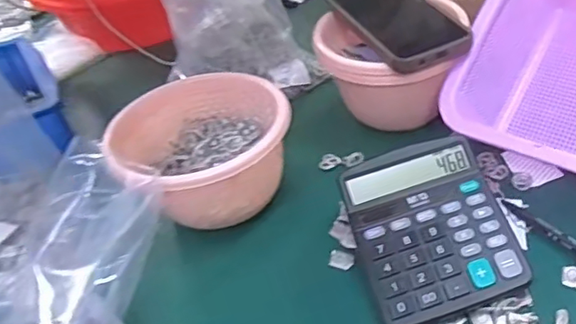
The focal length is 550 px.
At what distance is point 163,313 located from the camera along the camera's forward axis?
45.8 cm

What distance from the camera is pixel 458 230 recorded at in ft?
1.346

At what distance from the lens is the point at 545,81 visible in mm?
523

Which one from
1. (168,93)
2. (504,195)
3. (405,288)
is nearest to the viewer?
(405,288)

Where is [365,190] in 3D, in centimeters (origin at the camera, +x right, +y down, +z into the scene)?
(6.7, 2.4, 45.7)

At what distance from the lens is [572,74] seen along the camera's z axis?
0.518 metres

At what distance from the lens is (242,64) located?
24.34 inches

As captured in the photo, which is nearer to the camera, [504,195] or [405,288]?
[405,288]

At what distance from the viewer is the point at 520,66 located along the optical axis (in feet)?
1.716

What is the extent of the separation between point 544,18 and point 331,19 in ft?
0.714

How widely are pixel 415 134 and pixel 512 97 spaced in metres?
0.107

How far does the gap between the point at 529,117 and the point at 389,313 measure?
0.262m

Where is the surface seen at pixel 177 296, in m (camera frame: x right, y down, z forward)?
(-0.083, 0.108, 0.469)

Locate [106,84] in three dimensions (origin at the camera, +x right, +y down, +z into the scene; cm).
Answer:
(-22.0, -9.8, 78.4)

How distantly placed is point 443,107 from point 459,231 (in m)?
0.117

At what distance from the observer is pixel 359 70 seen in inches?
19.96

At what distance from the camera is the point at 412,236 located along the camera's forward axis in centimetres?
41.8

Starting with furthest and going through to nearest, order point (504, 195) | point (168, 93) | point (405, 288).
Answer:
1. point (168, 93)
2. point (504, 195)
3. point (405, 288)

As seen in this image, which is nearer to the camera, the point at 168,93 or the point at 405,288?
the point at 405,288

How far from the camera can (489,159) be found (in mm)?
500

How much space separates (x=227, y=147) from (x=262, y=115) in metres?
0.043

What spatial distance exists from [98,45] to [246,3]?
1.016 feet
